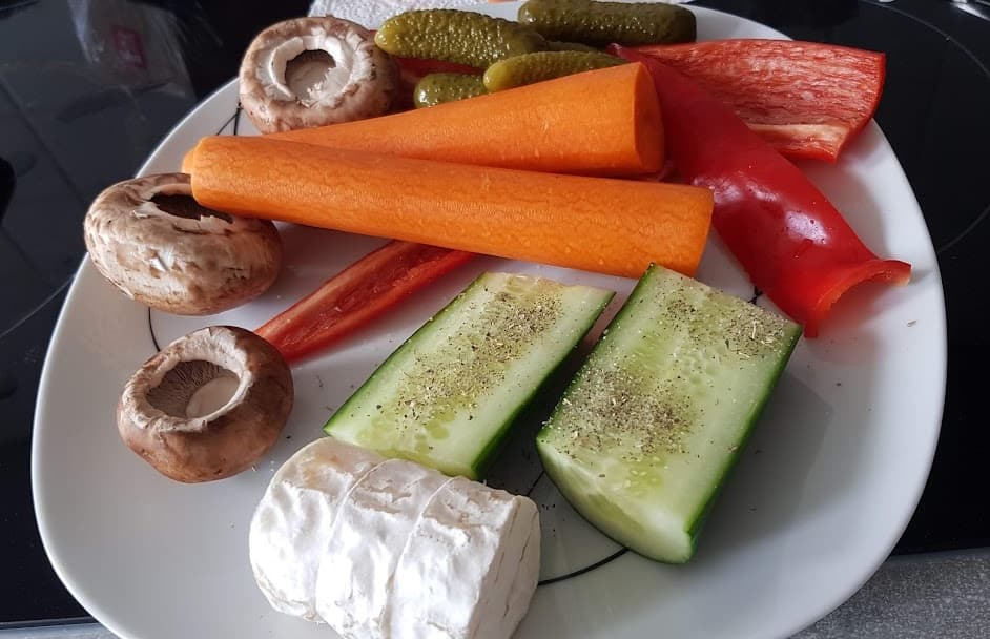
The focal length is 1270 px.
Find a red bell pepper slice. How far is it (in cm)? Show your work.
Location: (763, 205)
Edge pixels: (620, 47), (841, 293)
Size in pixels = sqrt((841 - 620)^2 + (293 - 47)^2) = 331 px
Physical size: about 9.1 cm
Distance = focal length * physical size / size in pixels = 1270 * 9.1 / 331 = 34.9 cm
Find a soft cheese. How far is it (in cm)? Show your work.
Location: (303, 521)
Edge pixels: (271, 603), (332, 446)
Size in pixels = sqrt((332 - 271)^2 + (603 - 446)^2) = 168 px
Physical size: about 3.9 cm
Distance = focal length * physical size / size in pixels = 1270 * 3.9 / 168 = 29.5 cm
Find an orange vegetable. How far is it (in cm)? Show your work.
Location: (460, 203)
Edge pixels: (191, 169), (704, 236)
Size in pixels = sqrt((704 - 191)^2 + (236 - 169)^2) = 517 px
Physical size: about 14.6 cm
Distance = focal length * physical size / size in pixels = 1270 * 14.6 / 517 = 35.9 cm
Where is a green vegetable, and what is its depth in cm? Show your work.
Location: (663, 410)
Edge pixels: (600, 528), (726, 296)
Size in pixels = sqrt((726 - 600)^2 + (528 - 296)^2) = 264 px
Physical size: about 6.2 cm
Distance = focal length * physical size / size in pixels = 1270 * 6.2 / 264 = 29.8 cm
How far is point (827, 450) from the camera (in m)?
0.310
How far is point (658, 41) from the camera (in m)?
0.411
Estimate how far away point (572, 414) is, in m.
0.302
